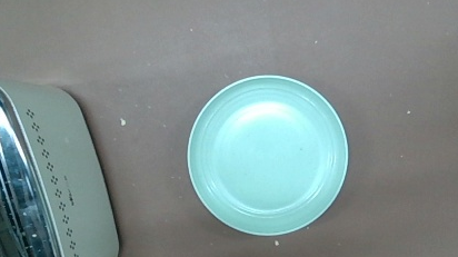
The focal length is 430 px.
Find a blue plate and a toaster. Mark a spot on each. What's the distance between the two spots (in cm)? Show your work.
Blue plate: at (267, 148), depth ~ 54.7 cm
Toaster: at (6, 146), depth ~ 37.0 cm
Offset in the image plane ~ 23.3 cm
Depth offset = 54.7 - 37.0 = 17.7 cm
Total distance = sqrt(offset in the image plane**2 + depth offset**2) = sqrt(23.3**2 + 17.7**2) = 29.3 cm
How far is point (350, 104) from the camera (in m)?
0.547
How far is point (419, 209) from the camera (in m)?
0.567
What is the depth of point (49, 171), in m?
0.404
